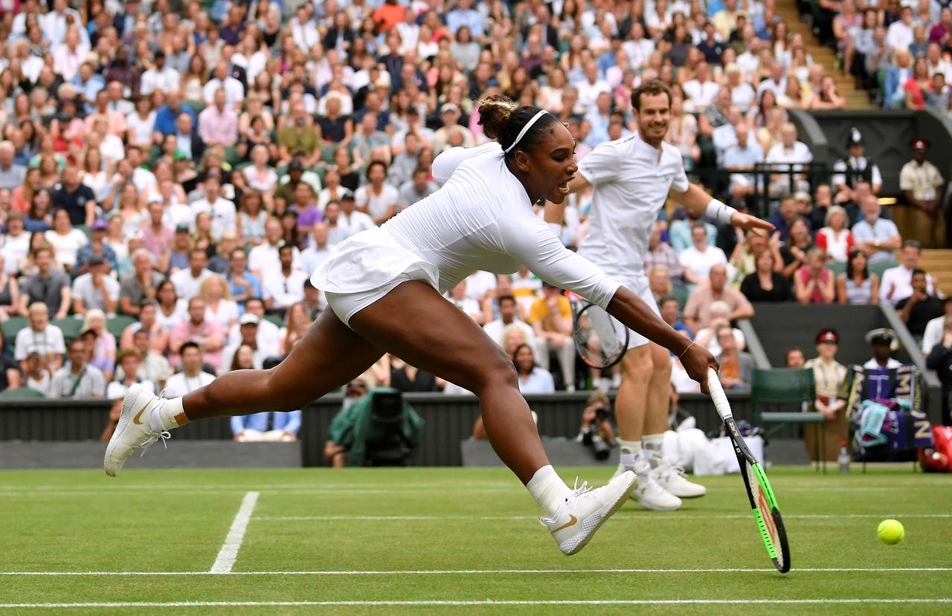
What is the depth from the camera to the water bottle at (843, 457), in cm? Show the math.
Edges: (845, 444), (841, 473)
Actual size parallel to the image plane: about 27.6 cm
Apparent size = sqrt((845 - 841)^2 + (473 - 444)^2) = 29 px
Focal length: about 1490 px
Distance = focal length * actual size / apparent size = 1490 * 27.6 / 29 = 1418.1 cm
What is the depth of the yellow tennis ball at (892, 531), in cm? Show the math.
Edges: (876, 531), (904, 531)
Actual size parallel to the image plane: about 13.0 cm
Apparent size = 904 - 876 = 28 px
Distance = focal length * actual size / apparent size = 1490 * 13.0 / 28 = 691.8 cm
